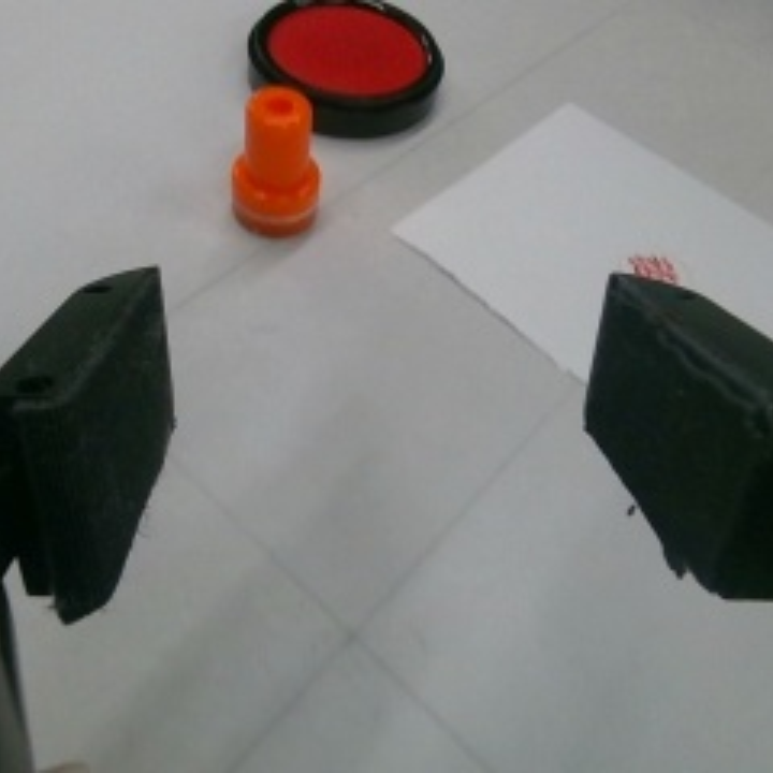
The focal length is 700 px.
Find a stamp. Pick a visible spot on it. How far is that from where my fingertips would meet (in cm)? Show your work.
Where the fingertips would meet: at (365, 356), depth: about 10.8 cm
Stamp: at (275, 162), depth: about 18.9 cm
Forward = object depth - fingertip depth = 18.9 - 10.8 = 8.1 cm
Right of the fingertips: about -2.1 cm
Down from the fingertips: about -5.6 cm
Distance = sqrt(forward^2 + right^2 + down^2) = sqrt(8.1^2 + (-2.1)^2 + (-5.6)^2) = 10.1 cm
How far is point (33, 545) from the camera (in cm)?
8.1
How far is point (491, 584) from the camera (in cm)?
15.6
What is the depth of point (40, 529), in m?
0.079
